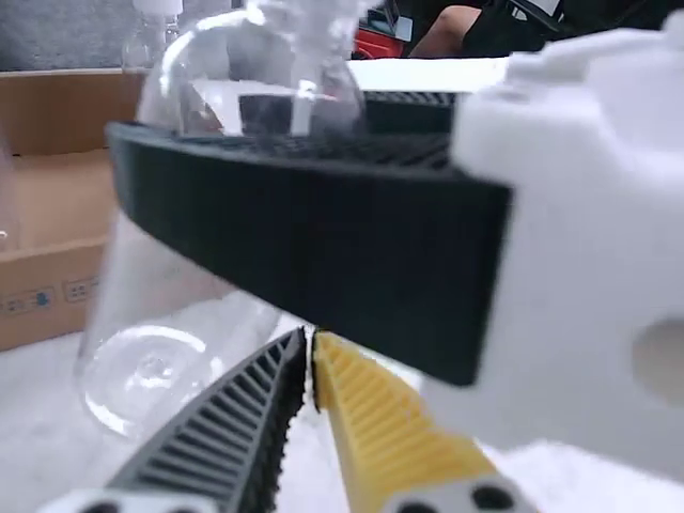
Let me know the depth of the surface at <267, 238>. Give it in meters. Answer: 0.069 meters
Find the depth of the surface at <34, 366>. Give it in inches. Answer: 8.4 inches
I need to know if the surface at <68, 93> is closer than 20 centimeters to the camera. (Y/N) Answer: N
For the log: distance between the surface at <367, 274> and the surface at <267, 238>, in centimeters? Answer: 1.6 centimeters
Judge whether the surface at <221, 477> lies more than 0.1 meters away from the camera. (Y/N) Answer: N
